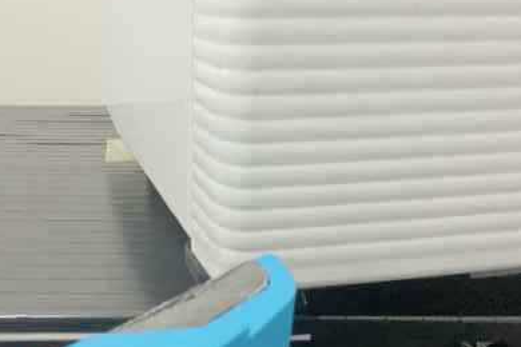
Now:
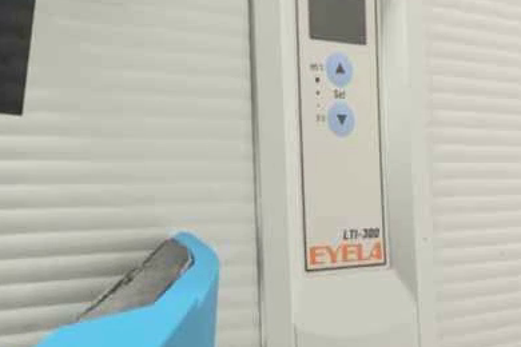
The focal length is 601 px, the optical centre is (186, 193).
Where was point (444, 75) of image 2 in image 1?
out of view
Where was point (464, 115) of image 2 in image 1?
out of view
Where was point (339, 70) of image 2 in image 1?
out of view
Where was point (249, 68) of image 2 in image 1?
out of view
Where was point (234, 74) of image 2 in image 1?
out of view
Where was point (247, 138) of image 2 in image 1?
out of view
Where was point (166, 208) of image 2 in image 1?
out of view
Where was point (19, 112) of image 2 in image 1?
out of view
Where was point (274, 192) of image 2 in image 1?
out of view
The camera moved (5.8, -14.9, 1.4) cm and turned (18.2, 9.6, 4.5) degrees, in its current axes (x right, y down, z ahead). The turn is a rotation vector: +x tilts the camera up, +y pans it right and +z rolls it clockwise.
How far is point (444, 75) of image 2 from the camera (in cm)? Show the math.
Match in image 1: out of view, so can't triangulate
Depth by eye ≈ 16.0 cm
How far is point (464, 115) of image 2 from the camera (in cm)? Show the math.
Match in image 1: out of view, so can't triangulate
Depth by eye ≈ 16.3 cm
